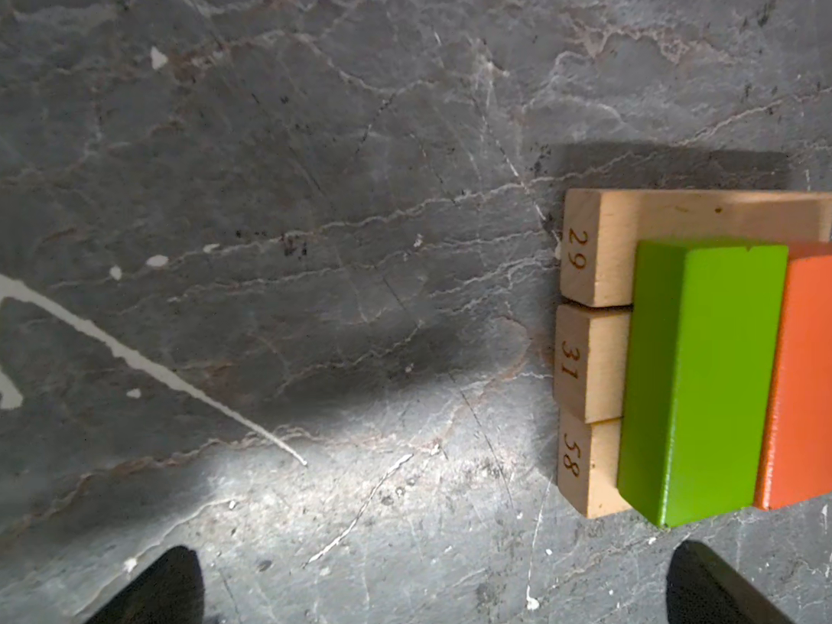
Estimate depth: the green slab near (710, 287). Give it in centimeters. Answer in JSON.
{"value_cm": 10.8}
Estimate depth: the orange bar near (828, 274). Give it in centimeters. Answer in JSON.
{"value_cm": 11.9}
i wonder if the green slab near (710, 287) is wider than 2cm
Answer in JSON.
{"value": true}
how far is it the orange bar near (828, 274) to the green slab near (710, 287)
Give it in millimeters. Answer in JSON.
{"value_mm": 35}
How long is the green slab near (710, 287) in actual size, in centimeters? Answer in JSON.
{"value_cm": 6.0}
